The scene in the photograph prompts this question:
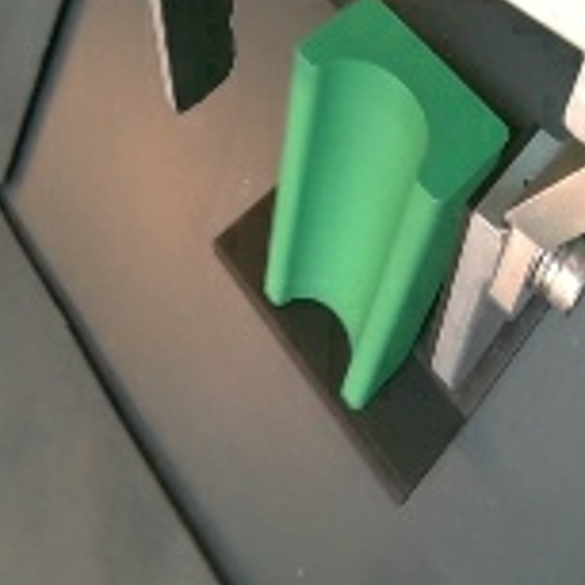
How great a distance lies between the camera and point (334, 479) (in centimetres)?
29.1

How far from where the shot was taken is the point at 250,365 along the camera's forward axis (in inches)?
12.29

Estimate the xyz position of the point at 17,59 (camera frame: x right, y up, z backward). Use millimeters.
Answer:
(-170, 108, -367)

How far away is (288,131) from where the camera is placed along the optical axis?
0.201m

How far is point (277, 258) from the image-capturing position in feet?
0.792

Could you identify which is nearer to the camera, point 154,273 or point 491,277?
point 491,277

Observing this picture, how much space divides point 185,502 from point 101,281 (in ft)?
0.373

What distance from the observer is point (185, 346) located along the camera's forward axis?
0.334 metres

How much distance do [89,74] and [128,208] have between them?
6.7cm

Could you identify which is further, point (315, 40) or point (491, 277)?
point (315, 40)

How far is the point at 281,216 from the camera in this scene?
22.7cm

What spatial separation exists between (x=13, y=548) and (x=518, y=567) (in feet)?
0.857

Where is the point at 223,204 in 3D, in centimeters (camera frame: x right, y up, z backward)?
(-3.6, 3.4, -31.4)

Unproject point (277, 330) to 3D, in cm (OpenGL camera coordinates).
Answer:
(-0.7, -1.3, -25.9)

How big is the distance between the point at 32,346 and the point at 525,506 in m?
0.289

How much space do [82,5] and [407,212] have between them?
10.55 inches

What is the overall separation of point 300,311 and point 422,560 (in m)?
0.102

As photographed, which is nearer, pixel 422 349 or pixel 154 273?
pixel 422 349

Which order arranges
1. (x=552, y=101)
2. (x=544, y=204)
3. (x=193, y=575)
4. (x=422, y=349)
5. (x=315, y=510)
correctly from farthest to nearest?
(x=193, y=575) → (x=315, y=510) → (x=422, y=349) → (x=552, y=101) → (x=544, y=204)

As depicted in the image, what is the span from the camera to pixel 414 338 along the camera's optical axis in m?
0.245

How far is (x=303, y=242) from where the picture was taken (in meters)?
0.237

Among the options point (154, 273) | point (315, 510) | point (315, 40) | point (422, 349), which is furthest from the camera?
point (154, 273)

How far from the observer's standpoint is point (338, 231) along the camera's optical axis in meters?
0.229
